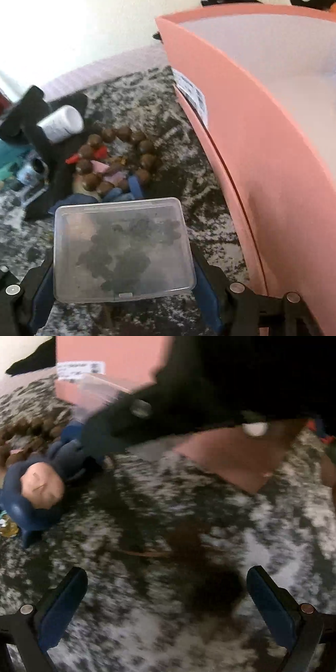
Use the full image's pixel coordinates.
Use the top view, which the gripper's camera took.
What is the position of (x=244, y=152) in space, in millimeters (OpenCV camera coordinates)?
(49, -10, 125)

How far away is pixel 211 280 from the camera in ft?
0.262

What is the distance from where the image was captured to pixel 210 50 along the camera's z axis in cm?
11.2

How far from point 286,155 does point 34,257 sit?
0.266 metres

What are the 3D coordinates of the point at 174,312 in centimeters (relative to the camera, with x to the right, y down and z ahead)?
(1.1, 11.7, 14.3)

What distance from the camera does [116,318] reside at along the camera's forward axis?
0.146 meters

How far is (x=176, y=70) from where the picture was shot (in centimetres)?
22.8

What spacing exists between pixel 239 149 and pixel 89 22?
633 mm

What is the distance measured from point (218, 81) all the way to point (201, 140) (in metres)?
0.114

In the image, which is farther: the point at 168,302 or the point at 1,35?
the point at 1,35

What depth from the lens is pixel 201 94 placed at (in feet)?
0.584

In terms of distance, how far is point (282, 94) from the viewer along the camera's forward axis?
0.259m

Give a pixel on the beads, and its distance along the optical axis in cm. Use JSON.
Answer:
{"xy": [119, 160], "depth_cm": 23.9}

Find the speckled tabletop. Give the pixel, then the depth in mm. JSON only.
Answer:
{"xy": [1, 234], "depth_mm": 230}

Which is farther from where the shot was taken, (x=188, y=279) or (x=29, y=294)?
(x=188, y=279)

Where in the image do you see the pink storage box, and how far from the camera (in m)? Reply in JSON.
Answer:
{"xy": [248, 174], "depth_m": 0.129}

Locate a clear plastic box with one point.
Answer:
(122,249)

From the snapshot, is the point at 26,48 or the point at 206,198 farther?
the point at 26,48

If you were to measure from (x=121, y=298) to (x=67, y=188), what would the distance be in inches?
7.34

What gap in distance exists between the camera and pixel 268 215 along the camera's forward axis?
109mm

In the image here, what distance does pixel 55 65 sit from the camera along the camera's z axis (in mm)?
628

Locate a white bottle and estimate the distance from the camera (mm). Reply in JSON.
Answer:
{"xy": [61, 121], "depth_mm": 246}
